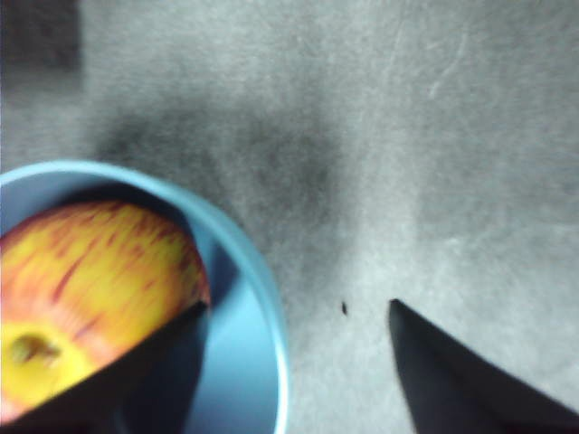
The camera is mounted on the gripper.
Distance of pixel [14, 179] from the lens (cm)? Looks like 11.3 centimeters.
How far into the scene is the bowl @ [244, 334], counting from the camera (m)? Around 0.153 meters.
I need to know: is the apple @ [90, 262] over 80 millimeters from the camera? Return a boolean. True
